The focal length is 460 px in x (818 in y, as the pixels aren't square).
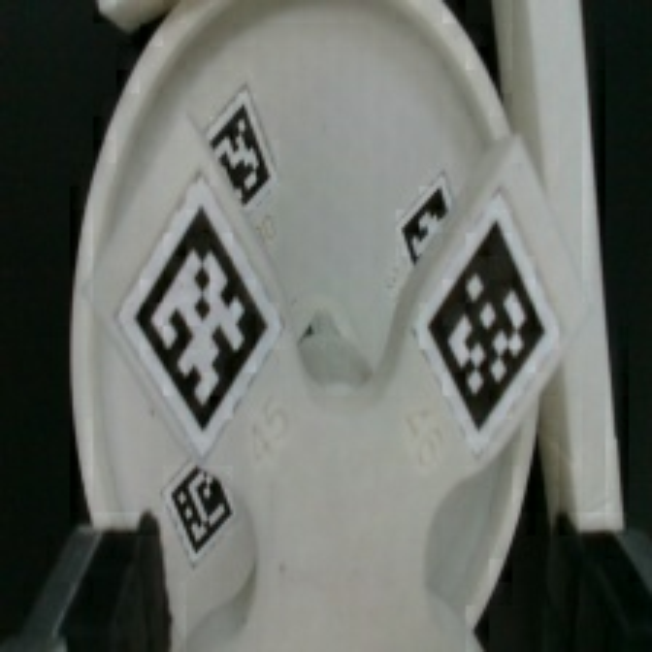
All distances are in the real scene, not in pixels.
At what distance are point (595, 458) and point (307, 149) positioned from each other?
14.7cm

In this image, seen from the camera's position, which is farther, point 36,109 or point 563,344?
point 36,109

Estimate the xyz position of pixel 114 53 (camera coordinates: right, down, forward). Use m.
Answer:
(-0.090, -0.063, 0.192)

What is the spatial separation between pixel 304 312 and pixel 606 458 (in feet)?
0.455

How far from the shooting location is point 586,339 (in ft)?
0.639

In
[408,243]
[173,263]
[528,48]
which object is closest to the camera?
[173,263]

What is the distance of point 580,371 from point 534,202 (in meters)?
0.113

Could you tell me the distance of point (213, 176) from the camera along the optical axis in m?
0.098

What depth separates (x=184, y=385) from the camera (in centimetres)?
10.3

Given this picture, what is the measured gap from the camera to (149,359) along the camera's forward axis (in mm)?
102

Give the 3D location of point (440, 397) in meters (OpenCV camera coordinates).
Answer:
(0.026, 0.010, 0.108)

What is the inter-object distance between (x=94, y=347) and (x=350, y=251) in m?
0.113

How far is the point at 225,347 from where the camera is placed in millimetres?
103

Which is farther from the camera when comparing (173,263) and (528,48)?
(528,48)

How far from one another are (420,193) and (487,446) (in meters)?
0.110

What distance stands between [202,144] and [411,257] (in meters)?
0.132

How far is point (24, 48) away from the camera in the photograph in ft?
0.623

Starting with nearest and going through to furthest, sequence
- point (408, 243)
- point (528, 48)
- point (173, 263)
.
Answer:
1. point (173, 263)
2. point (528, 48)
3. point (408, 243)

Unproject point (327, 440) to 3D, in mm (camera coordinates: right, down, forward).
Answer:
(-1, 16, 107)

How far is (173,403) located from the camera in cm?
10.3

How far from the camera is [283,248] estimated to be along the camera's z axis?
0.679ft

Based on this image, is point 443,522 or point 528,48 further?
point 443,522

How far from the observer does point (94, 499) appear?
199 millimetres
